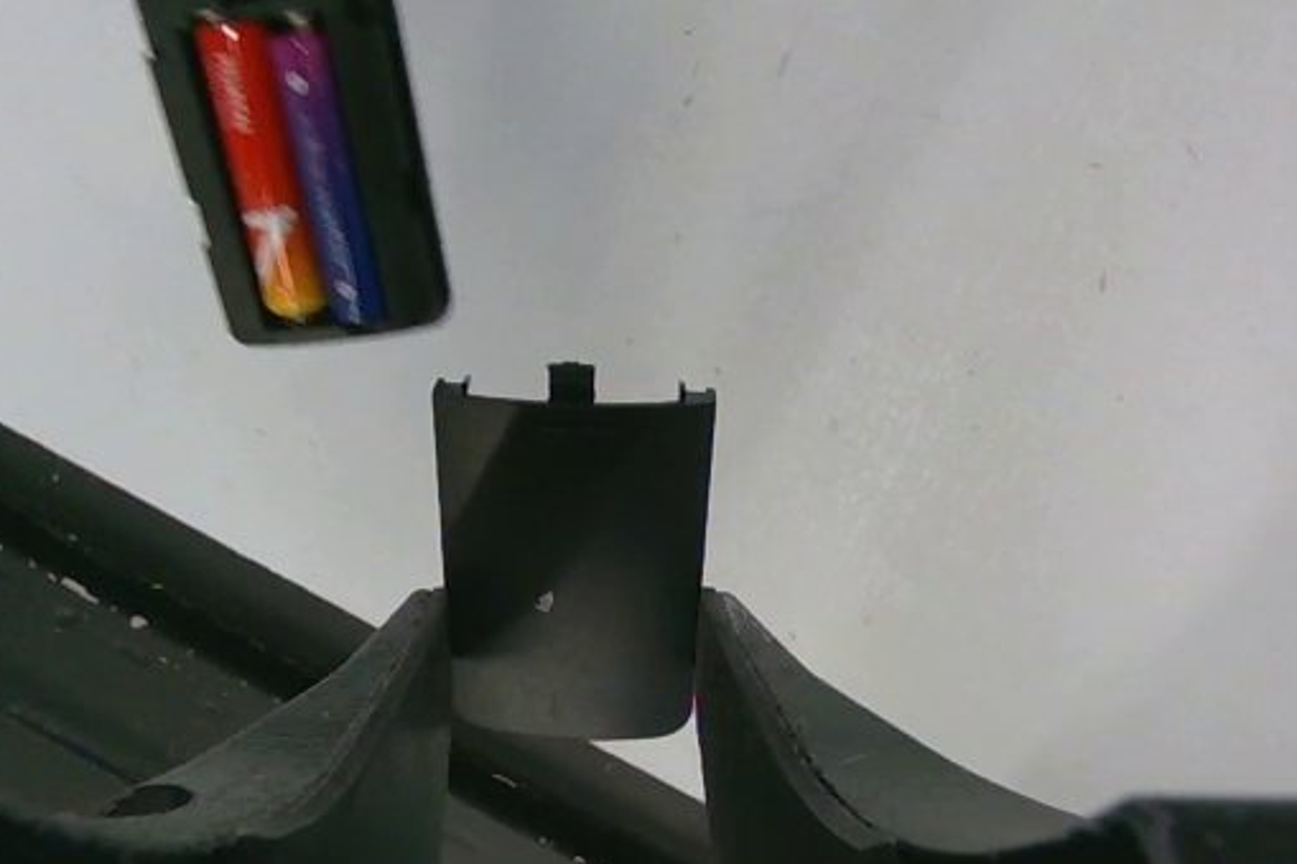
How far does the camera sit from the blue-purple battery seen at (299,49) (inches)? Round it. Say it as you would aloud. five inches
